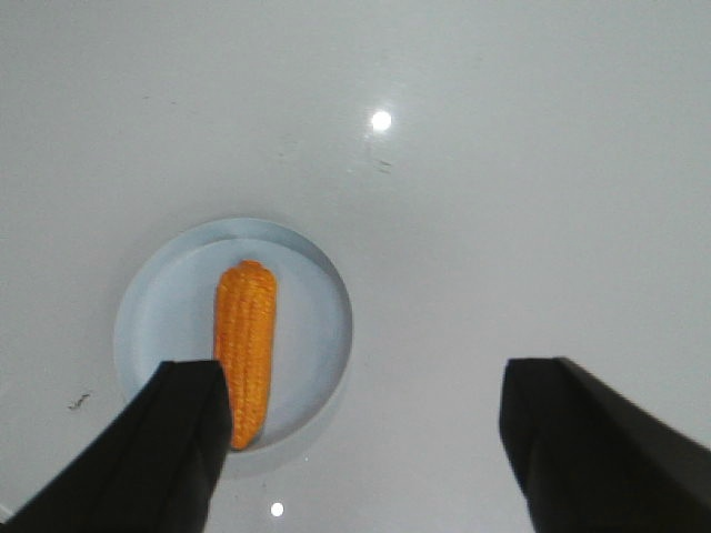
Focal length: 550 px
[request] In which direction, right or left, would the plate at pixel (163, 321) travel across the frame if it were taken away from the middle?
[A] left [B] right
[reply] A
[request] To keep the corn in view, which half of the photo should you cover, the right or left?
[A] left [B] right
[reply] B
[request] If you stood where the camera is, facing the same way, which way, right or left, would you turn your head to look straight at the corn?
[A] right [B] left
[reply] B
